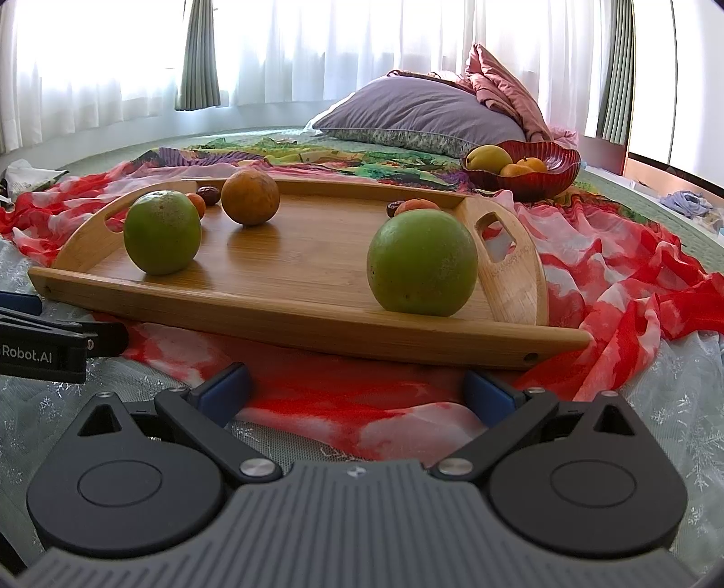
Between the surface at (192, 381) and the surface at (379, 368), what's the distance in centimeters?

8.6cm

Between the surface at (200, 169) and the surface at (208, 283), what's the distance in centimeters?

37.1cm

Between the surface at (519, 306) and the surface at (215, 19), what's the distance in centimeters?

204.3cm

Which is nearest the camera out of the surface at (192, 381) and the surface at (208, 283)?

The surface at (192, 381)

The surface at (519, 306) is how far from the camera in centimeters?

17.2cm

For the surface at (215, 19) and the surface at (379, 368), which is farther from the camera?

The surface at (215, 19)

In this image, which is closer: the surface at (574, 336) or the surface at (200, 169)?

The surface at (574, 336)

